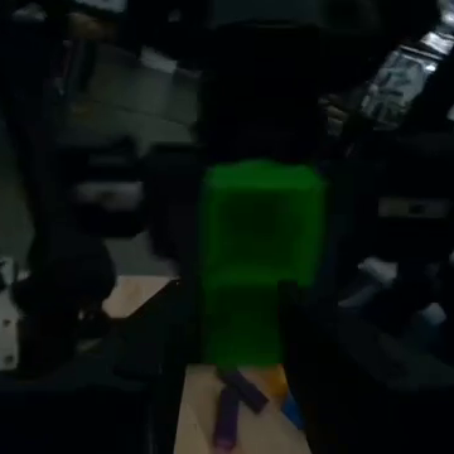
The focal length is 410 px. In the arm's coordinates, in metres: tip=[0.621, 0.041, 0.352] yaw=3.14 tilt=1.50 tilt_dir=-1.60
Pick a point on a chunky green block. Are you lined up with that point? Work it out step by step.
Chunky green block: pixel (265, 194)
Going straight down, the gripper lands at: (237, 302)
Error right in the image ≈ -0.003 m
Error up in the image ≈ 0.003 m
Image right, in the arm's axes = (cos(yaw), sin(yaw)) = (cos(3.14), sin(3.14)) = (-1.000, 0.002)
Image up, in the arm's axes = (-sin(yaw), cos(yaw)) = (-0.002, -1.000)
Move = error right · image right + error up · image up = -0.003 · (-1.000, 0.002) + 0.003 · (-0.002, -1.000) = (0.003, -0.003) m
Target = tip + move = (0.621, 0.041) + (0.003, -0.003) = (0.624, 0.038) m
Distance to move = √(0.003² + (-0.003)²) = 0.004 m
Lined up (within 0.02 m)? 0.004 < 0.02, so yes
